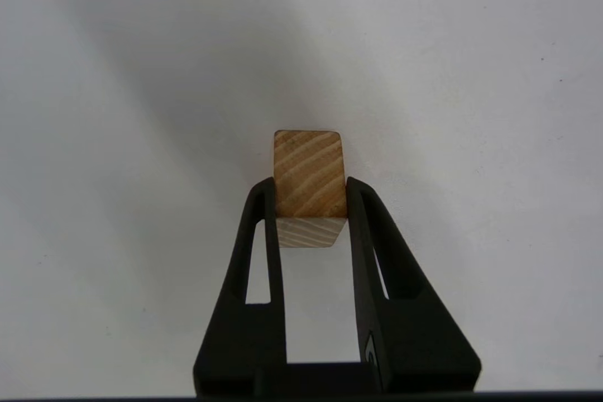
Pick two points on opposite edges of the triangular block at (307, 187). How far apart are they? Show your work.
Real size: about 2.3 cm
Endpoints: (275, 189), (345, 186)
Size in the image = sqrt((345 - 275)^2 + (189 - 186)^2) = 70 px
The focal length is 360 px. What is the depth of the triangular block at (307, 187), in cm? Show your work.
Depth = focal length * real size / size in the image = 360 * 2.3 / 70 = 11.8 cm
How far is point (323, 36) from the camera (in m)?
0.13
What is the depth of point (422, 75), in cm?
13.5
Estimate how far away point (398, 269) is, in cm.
9.4
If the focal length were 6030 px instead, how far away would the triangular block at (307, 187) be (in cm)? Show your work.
Depth = focal length * real size / size in the image = 6030 * 2.3 / 70 = 198.1 cm
